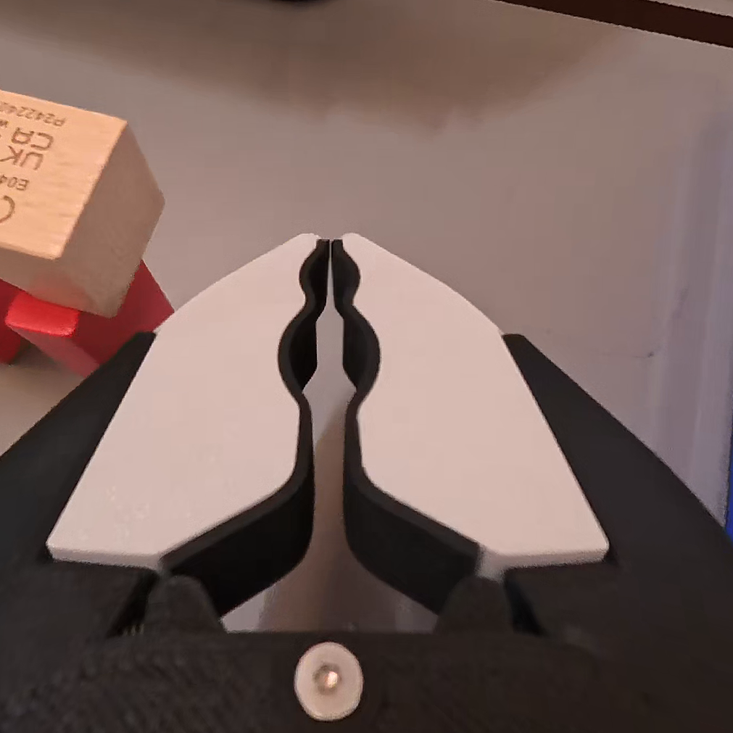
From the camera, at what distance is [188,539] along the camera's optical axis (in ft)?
0.222

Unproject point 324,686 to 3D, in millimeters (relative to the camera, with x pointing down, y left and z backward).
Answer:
(28, 4, -58)

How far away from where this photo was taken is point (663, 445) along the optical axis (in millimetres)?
214

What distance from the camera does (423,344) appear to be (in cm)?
9.5

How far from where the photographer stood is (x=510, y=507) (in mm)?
74

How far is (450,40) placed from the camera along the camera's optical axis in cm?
25.4

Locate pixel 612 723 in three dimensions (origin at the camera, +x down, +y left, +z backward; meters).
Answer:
(0.028, -0.020, -0.054)

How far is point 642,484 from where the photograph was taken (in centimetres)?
7.7

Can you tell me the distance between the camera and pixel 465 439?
8.1 cm

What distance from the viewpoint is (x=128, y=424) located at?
79 millimetres

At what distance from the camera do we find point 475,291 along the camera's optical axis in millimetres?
223
